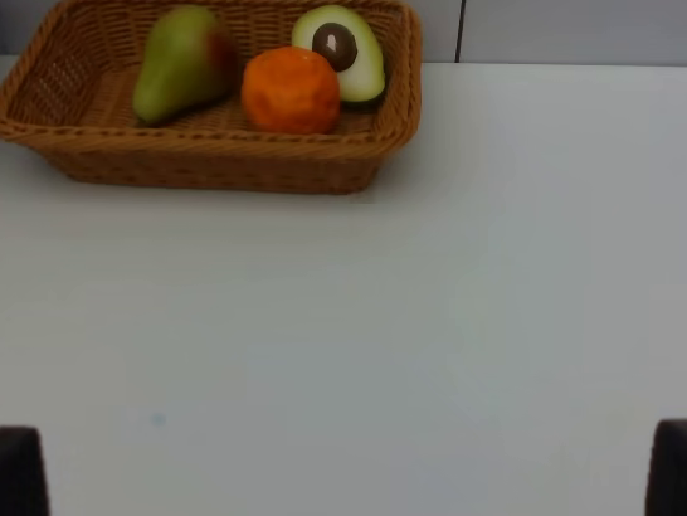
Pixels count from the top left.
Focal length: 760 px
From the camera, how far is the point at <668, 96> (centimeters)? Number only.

63.8

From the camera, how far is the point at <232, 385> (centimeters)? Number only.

44.8

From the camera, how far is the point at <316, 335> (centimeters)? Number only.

47.3

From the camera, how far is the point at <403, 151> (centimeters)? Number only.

59.6

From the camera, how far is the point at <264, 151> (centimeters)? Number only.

49.6

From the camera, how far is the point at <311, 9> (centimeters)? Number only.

61.8

